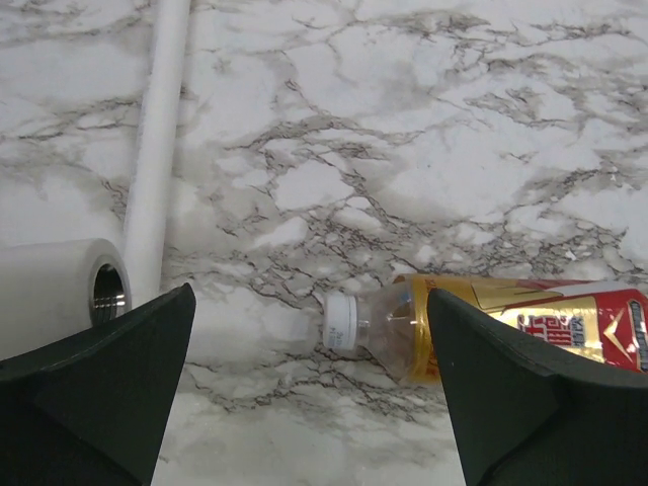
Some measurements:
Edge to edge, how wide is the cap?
around 0.018 meters
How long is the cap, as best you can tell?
around 0.031 meters
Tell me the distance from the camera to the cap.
around 0.221 meters
